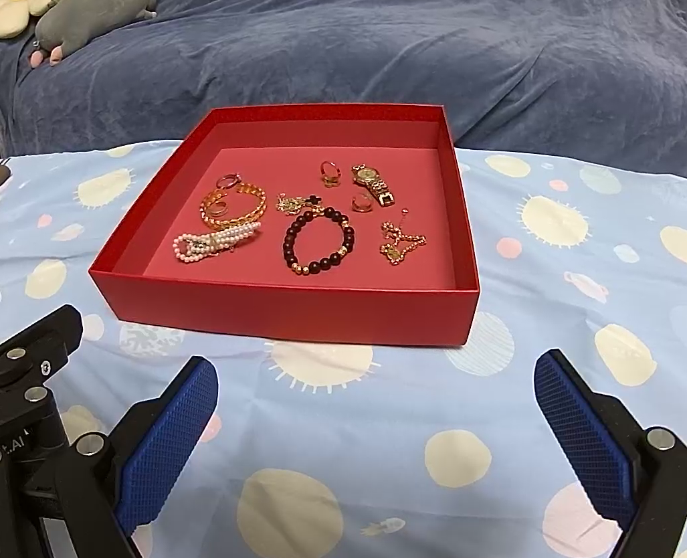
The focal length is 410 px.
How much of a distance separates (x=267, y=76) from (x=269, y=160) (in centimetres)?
47.0

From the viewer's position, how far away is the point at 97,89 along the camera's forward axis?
79.8 centimetres

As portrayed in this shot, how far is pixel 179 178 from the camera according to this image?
0.341m

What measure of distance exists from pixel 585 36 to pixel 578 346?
2.975 feet

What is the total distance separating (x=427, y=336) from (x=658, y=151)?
85.4 centimetres

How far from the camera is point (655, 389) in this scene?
0.651ft

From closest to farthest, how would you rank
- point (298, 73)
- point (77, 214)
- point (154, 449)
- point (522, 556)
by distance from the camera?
1. point (154, 449)
2. point (522, 556)
3. point (77, 214)
4. point (298, 73)

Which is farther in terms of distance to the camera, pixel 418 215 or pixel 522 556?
pixel 418 215

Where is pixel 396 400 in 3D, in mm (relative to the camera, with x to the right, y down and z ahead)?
(28, 67, 220)

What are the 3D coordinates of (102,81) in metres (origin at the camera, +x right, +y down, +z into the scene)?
(-0.599, -0.458, 0.791)

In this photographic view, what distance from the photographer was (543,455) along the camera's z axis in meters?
0.188

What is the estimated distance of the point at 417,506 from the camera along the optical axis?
178mm

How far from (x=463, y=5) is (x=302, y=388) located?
105.1cm

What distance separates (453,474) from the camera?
0.619ft

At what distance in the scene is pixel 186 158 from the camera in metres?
0.348

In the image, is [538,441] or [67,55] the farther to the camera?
[67,55]

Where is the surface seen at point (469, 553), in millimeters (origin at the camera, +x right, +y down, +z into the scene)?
(56, 133, 158)

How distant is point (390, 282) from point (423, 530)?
0.161 metres

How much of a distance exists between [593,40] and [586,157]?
0.318 meters

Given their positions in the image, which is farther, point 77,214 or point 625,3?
point 625,3

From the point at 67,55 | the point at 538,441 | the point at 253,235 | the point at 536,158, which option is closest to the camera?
the point at 538,441

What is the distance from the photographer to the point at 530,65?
683 mm

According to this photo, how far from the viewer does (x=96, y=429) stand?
0.205 metres
